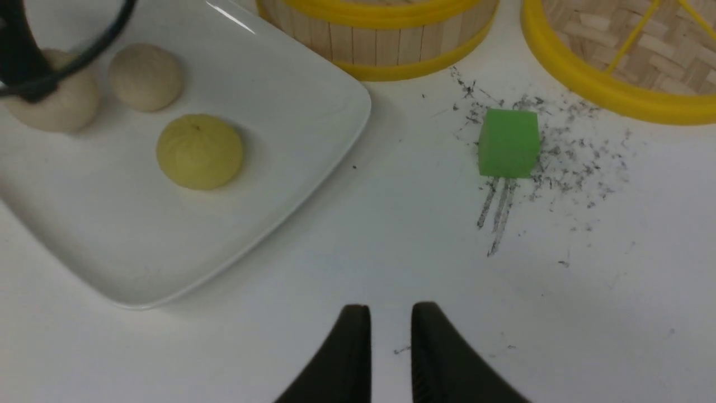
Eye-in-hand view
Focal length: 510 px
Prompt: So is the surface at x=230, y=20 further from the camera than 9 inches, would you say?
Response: yes

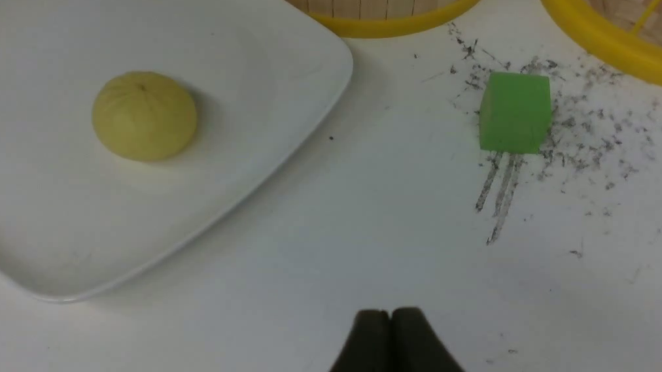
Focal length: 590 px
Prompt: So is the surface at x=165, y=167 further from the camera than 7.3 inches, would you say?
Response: yes

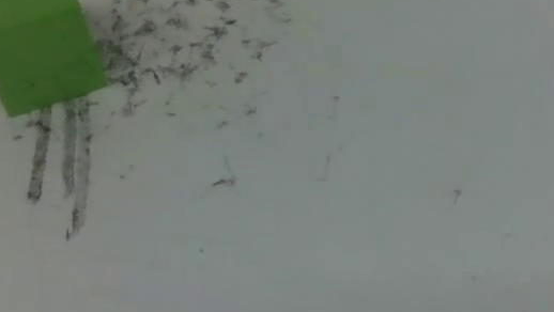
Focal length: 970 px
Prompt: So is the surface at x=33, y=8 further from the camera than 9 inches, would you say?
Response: yes

